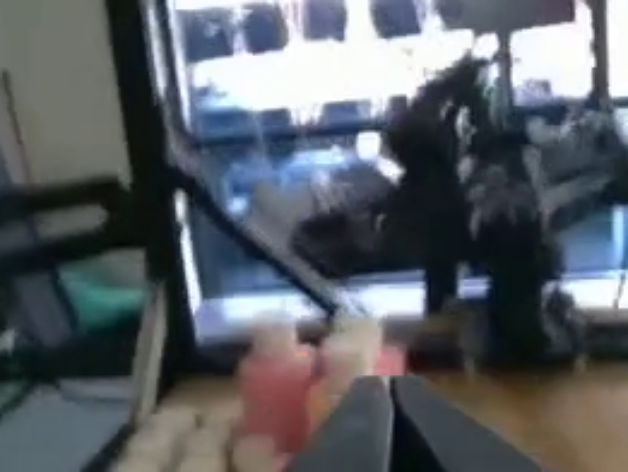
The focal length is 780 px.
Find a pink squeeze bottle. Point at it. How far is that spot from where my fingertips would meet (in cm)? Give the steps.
Where the fingertips would meet: at (400, 403), depth ≈ 10.9 cm
Pink squeeze bottle: at (275, 374), depth ≈ 45.8 cm
Forward = object depth - fingertip depth = 45.8 - 10.9 = 34.9 cm
Right of the fingertips ≈ -4.0 cm
Down from the fingertips ≈ 4.2 cm
Distance = √(forward² + right² + down²) = √(34.9² + (-4.0)² + 4.2²) = 35.4 cm
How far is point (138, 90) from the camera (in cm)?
76.8
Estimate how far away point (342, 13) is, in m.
2.752
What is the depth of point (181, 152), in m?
0.785
